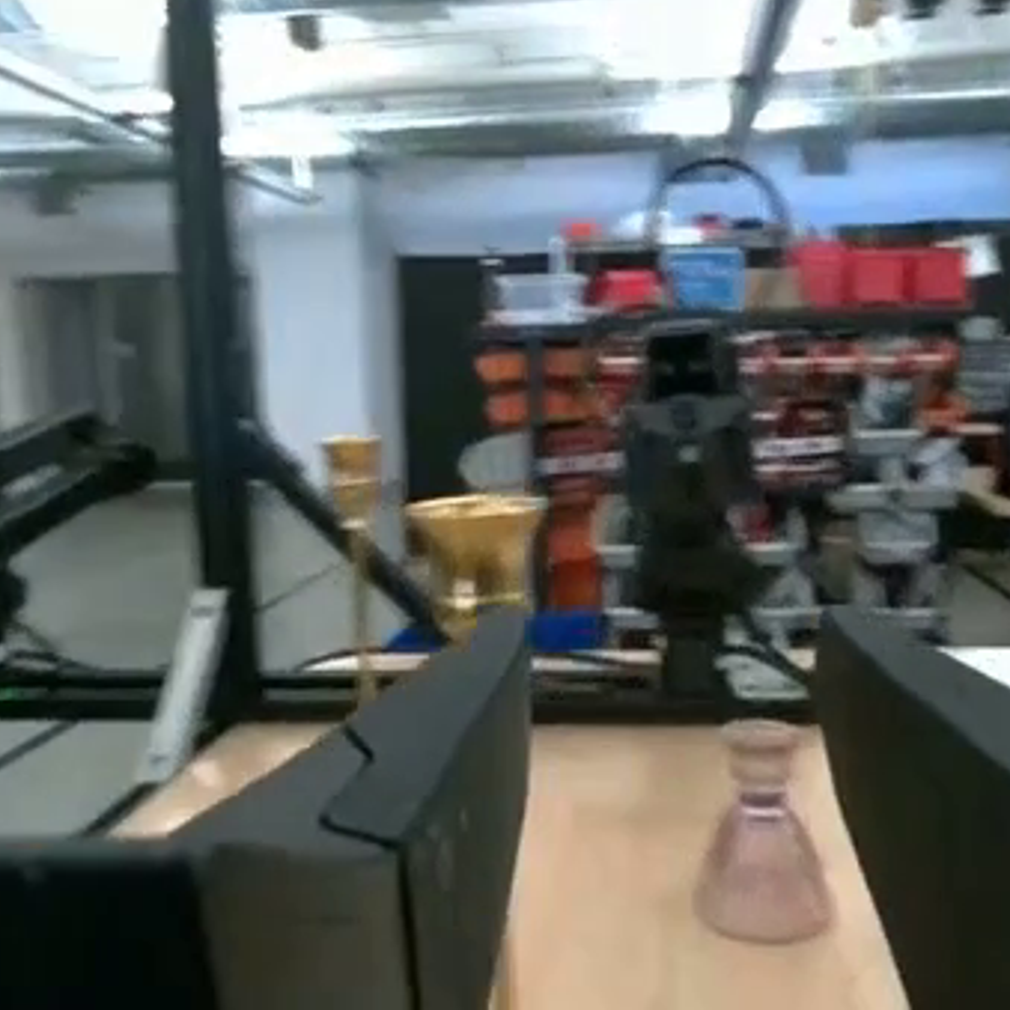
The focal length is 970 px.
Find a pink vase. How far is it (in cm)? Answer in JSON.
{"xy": [761, 901], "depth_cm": 45.6}
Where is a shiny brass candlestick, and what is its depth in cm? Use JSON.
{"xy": [350, 454], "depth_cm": 47.3}
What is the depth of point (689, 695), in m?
0.730
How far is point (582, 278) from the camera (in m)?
2.814
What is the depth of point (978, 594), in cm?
409.4
